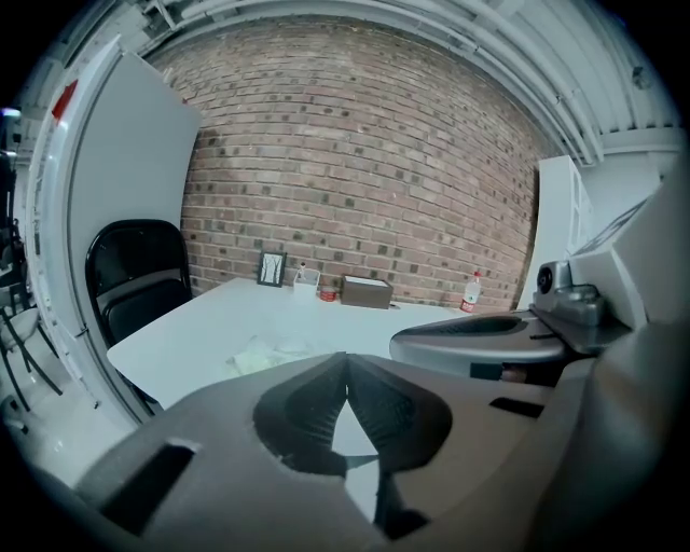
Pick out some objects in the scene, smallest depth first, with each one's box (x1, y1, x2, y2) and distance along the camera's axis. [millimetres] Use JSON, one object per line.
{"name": "clear plastic bag", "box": [226, 332, 335, 377], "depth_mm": 224}
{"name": "white container", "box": [293, 268, 320, 303], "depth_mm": 594}
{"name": "brown tissue box", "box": [341, 276, 392, 309], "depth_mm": 618}
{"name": "red can", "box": [319, 287, 336, 302], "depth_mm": 623}
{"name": "clear plastic bottle", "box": [460, 271, 481, 313], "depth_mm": 628}
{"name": "black picture frame", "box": [257, 251, 287, 288], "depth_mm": 659}

